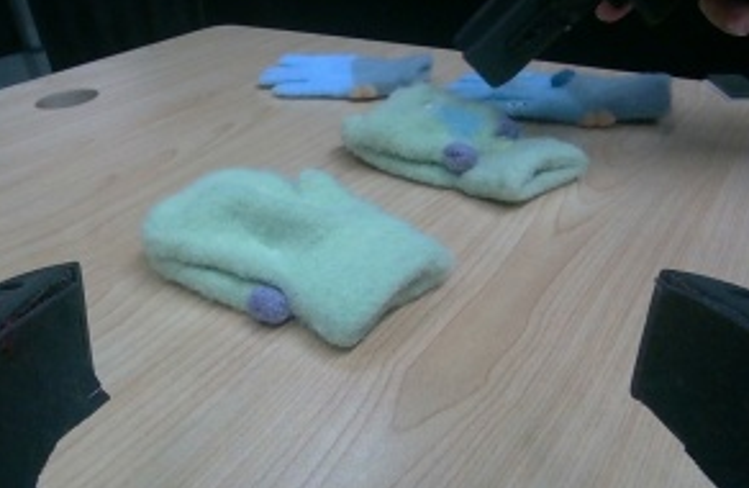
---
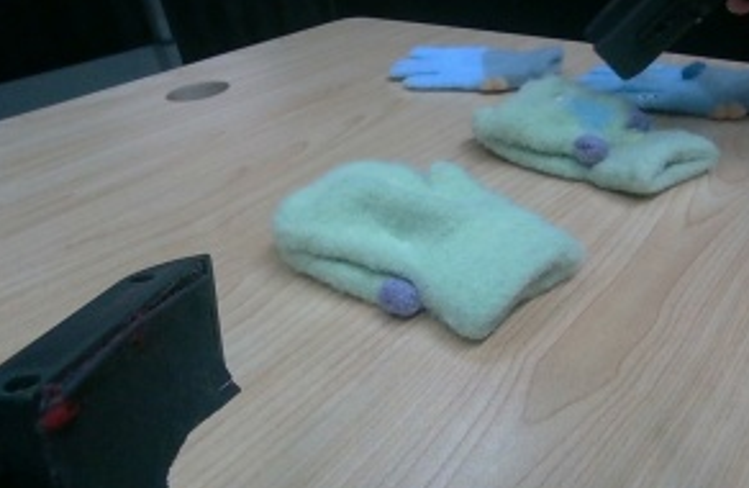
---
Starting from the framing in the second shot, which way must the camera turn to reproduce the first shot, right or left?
right

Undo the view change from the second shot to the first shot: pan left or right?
left

